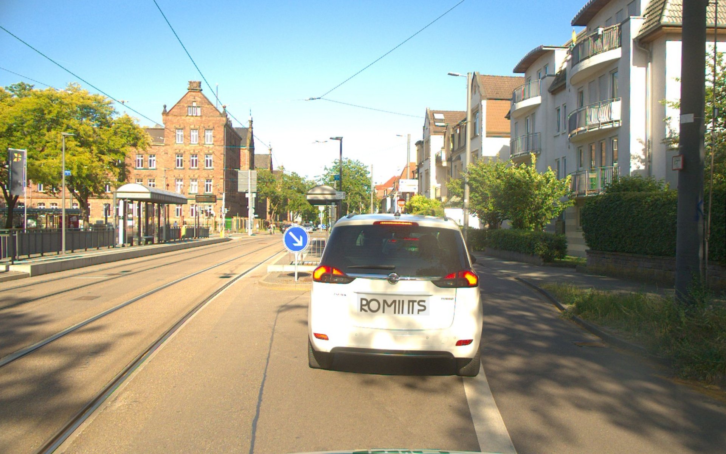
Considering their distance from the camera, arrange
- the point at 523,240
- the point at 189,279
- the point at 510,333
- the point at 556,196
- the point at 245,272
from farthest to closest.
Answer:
the point at 556,196 > the point at 523,240 > the point at 245,272 > the point at 189,279 > the point at 510,333

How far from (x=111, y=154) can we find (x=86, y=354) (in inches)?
2101

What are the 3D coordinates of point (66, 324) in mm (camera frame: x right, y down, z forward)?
(-4574, 1460, 9237)

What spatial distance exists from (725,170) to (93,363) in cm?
1727

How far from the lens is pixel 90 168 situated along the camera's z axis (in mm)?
50509

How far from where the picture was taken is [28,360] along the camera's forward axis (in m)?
6.92

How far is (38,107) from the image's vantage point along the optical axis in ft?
165

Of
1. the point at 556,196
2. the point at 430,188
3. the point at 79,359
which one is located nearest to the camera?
the point at 79,359

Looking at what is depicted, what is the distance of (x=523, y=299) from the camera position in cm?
1336

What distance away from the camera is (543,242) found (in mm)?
23561

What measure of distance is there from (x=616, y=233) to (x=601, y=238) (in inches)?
48.5

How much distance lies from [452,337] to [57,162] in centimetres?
5192

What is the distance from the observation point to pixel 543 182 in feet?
95.3

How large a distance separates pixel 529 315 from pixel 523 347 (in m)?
3.25

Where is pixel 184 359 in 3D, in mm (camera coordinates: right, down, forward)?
(-2099, 1472, 6941)

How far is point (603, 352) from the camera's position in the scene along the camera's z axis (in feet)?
25.7

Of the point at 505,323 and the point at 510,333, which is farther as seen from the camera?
the point at 505,323

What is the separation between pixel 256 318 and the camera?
1003 cm

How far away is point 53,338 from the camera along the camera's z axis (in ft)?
27.2

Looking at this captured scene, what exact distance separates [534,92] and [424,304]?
35544 millimetres

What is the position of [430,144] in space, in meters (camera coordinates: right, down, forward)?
(6.77, -8.31, 67.58)

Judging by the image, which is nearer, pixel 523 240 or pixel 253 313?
pixel 253 313
